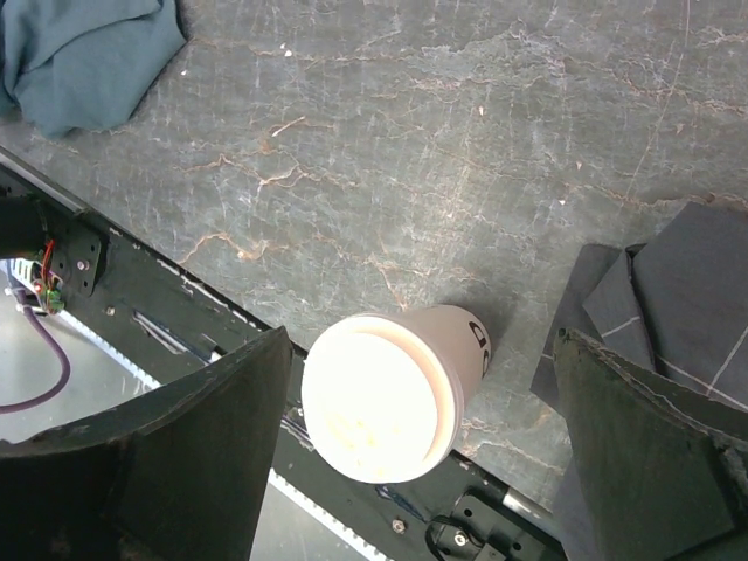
Forward gap along the tool axis between gripper tips and the cup? [millimetres] Number only. -> 41
Relative to my fingertips, how far to the side is the round white plastic sip lid? [millimetres] -> 27 left
The round white plastic sip lid — depth? [millimetres] Number only. -> 254
